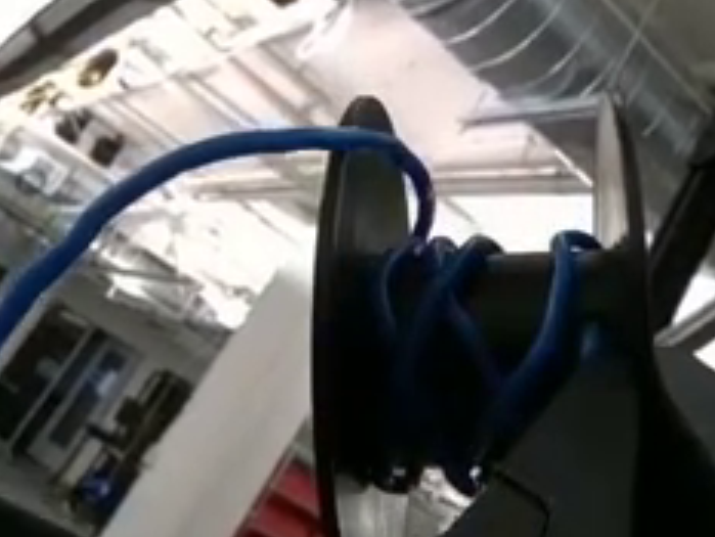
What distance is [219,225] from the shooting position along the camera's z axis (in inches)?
231.94

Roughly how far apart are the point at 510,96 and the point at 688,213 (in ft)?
7.69

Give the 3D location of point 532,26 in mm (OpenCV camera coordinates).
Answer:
(496, -687, 2751)

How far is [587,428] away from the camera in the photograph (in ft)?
0.27

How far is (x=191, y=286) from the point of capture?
583.6 cm

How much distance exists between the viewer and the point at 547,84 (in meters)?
2.88

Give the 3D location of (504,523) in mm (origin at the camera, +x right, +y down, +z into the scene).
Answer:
(10, 17, 66)

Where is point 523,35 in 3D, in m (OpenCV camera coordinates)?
(0.472, -0.664, 2.771)

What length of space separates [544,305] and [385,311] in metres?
0.02

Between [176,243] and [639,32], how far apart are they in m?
3.51

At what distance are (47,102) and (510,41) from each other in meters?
3.79

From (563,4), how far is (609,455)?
2.84 metres

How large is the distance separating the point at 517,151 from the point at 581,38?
91.9 cm

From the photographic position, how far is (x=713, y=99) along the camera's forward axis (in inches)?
119.47

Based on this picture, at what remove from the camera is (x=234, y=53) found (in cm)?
482.6

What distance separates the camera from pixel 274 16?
4.10 m

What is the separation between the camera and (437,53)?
360.8 cm

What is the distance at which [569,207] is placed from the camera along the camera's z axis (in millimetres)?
3768
